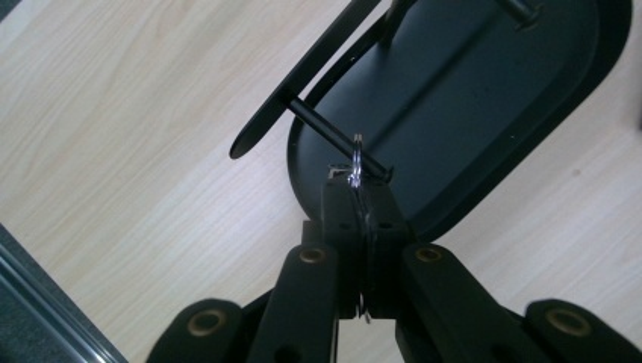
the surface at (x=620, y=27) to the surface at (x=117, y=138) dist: 42.7 centimetres
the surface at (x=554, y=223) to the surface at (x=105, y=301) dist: 40.4 centimetres
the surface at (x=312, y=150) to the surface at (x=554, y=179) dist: 20.4 centimetres
